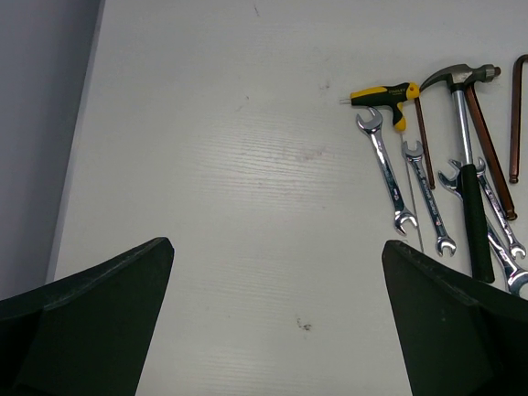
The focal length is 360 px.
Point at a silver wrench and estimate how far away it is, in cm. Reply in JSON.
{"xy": [371, 127], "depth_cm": 40.8}
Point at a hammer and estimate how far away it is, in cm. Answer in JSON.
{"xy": [458, 76], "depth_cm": 39.5}
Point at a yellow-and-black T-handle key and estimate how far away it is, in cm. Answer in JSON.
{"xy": [381, 95], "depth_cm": 40.3}
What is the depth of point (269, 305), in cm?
38.4
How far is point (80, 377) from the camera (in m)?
0.086
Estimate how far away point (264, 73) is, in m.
0.425
